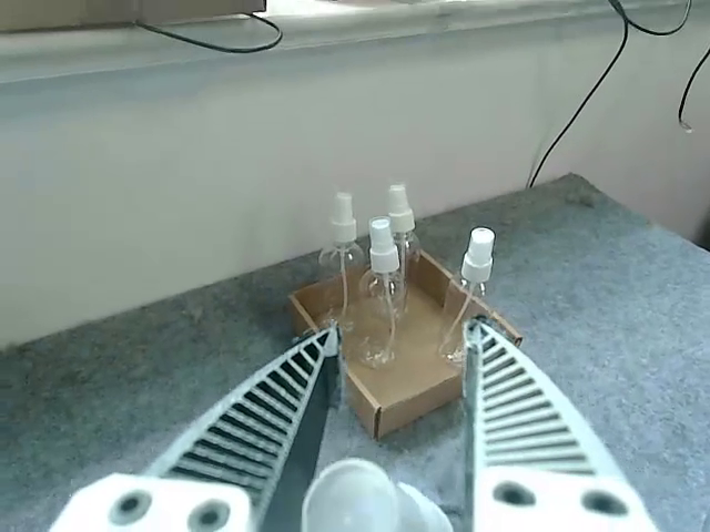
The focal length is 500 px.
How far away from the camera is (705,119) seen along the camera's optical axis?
33.33 inches

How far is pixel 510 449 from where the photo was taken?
0.09m

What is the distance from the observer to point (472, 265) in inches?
15.56

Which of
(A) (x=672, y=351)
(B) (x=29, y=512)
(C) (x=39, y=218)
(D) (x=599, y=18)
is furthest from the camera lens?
(D) (x=599, y=18)

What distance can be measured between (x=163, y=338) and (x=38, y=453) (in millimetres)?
137

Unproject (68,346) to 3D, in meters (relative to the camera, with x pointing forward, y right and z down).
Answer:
(0.475, -0.270, 0.077)

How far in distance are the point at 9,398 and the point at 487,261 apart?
0.42 m

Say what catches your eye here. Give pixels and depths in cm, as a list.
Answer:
- box (383,411): 37.7 cm

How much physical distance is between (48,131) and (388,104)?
1.039 ft

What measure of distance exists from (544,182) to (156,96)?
54.9 centimetres

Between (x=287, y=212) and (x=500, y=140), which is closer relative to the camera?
(x=287, y=212)

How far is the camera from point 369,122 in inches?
21.03

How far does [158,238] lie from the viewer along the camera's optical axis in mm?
490

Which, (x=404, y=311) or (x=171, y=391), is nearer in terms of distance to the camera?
(x=171, y=391)

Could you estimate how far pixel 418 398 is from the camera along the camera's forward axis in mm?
396

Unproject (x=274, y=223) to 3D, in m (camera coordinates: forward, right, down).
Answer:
(0.546, -0.087, -0.046)

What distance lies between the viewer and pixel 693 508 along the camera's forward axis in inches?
14.14

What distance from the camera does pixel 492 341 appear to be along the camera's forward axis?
4.55 inches
